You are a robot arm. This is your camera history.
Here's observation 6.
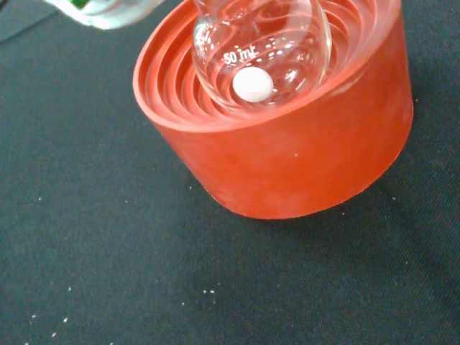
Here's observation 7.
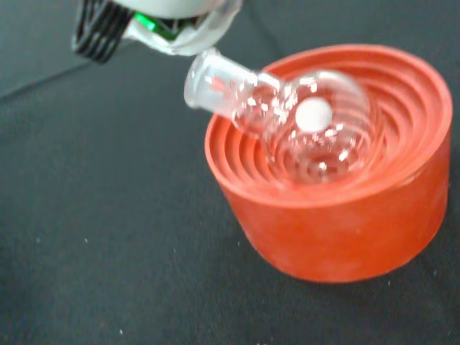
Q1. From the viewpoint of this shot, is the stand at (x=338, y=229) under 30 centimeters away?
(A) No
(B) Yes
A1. (B)

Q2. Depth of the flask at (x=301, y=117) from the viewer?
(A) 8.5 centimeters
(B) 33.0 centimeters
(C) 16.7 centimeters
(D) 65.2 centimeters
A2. (C)

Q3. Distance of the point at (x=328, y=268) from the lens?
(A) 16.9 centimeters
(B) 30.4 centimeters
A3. (A)

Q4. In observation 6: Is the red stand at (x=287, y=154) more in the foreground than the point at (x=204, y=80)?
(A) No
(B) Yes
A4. (B)

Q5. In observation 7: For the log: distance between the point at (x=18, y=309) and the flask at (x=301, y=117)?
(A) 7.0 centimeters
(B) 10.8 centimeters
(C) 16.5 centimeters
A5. (C)

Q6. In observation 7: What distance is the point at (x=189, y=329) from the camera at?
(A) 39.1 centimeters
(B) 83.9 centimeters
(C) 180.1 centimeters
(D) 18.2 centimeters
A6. (D)

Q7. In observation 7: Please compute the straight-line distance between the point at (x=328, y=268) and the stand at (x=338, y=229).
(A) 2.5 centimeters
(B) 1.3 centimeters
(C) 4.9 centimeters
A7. (A)

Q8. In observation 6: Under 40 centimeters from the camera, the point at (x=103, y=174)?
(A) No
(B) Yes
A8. (B)

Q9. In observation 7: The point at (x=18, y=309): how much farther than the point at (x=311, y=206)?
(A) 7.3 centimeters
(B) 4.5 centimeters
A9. (A)

